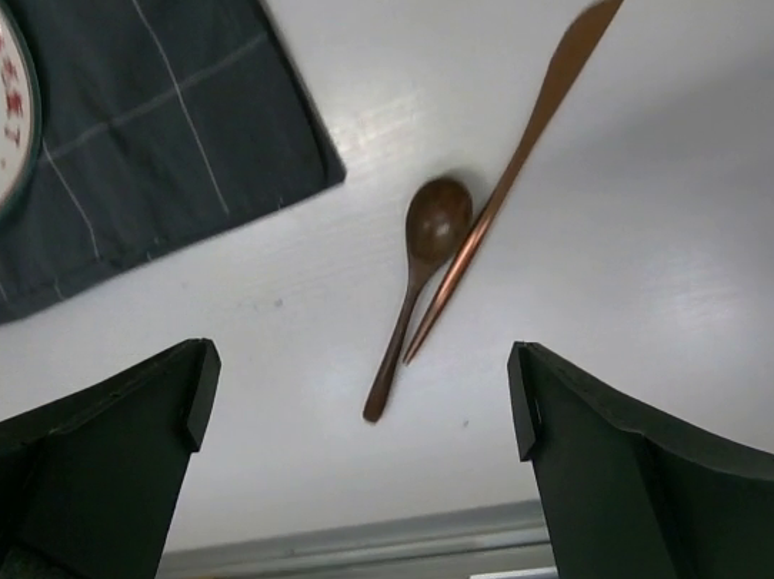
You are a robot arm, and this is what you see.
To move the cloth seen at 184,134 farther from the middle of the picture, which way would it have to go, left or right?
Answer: left
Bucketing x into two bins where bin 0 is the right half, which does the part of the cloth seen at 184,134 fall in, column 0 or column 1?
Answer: column 1
